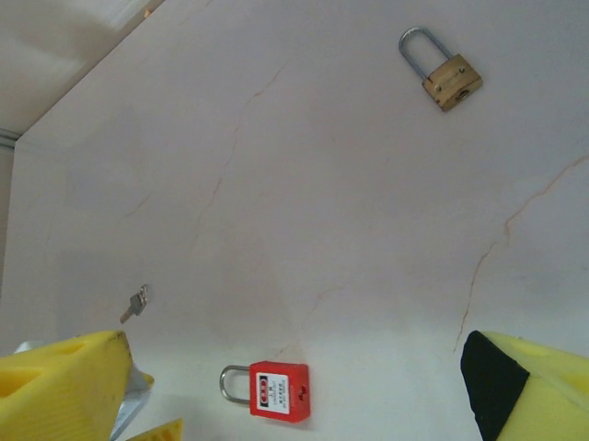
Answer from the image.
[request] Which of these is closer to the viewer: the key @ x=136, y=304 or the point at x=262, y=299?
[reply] the point at x=262, y=299
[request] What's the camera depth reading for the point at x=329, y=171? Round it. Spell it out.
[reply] thirty centimetres
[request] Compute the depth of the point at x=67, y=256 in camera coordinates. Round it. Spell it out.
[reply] fifty-four centimetres
